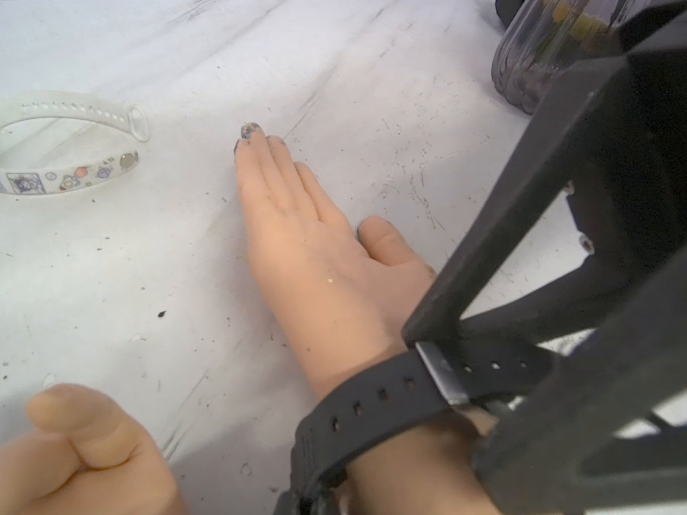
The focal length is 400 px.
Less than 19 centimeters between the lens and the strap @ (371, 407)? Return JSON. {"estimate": true}
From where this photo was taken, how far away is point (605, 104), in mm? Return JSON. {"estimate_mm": 94}
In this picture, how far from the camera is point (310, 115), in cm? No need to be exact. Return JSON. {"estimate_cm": 29}
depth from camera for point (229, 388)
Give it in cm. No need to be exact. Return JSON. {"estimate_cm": 15}
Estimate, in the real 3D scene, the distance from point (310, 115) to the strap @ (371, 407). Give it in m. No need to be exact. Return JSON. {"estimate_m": 0.24}
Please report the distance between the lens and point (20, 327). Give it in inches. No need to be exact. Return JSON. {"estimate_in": 6}
